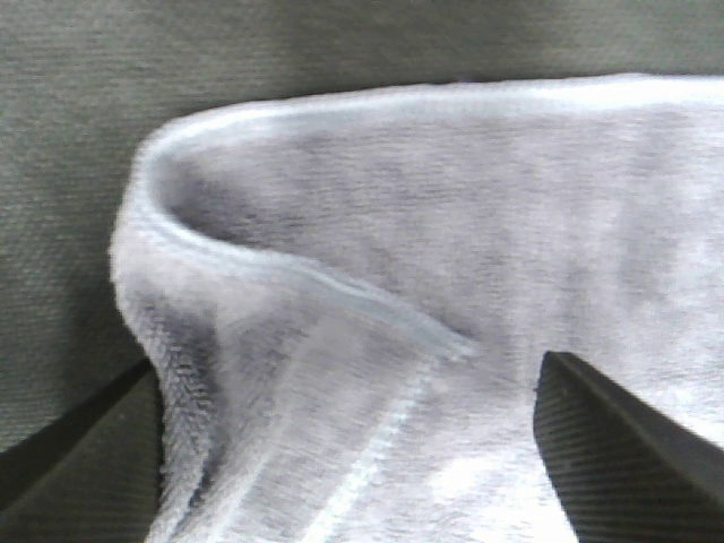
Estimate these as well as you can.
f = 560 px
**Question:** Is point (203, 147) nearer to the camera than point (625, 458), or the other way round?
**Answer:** Point (625, 458).

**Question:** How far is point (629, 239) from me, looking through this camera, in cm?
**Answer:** 13.7cm.

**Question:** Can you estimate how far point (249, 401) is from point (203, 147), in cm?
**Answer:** 5.4cm.

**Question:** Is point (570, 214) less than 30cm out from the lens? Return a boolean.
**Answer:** True

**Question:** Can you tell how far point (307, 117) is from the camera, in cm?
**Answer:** 11.8cm.

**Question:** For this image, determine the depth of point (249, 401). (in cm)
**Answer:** 11.9cm.

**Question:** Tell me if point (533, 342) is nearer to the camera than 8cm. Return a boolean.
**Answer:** False

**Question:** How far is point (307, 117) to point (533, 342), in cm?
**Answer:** 7.5cm.

